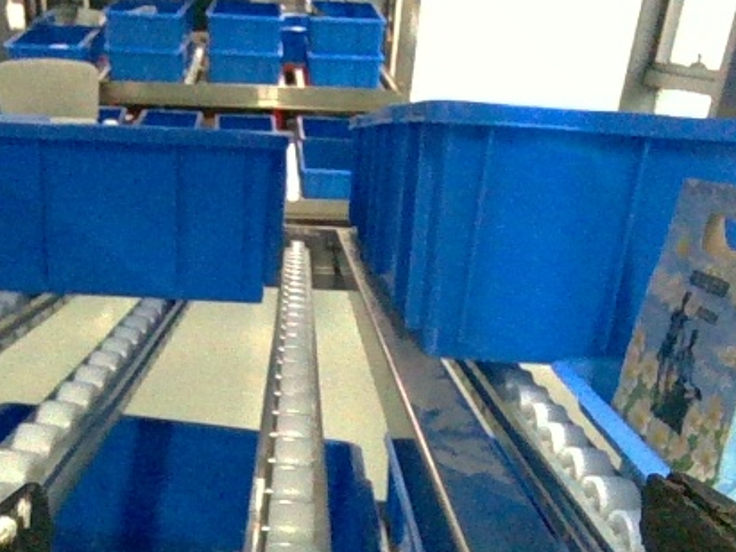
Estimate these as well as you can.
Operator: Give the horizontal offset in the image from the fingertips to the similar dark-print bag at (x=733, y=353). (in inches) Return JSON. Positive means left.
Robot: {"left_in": -7.4}
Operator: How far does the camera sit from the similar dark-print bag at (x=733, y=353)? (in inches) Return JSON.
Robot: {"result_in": 12.7}
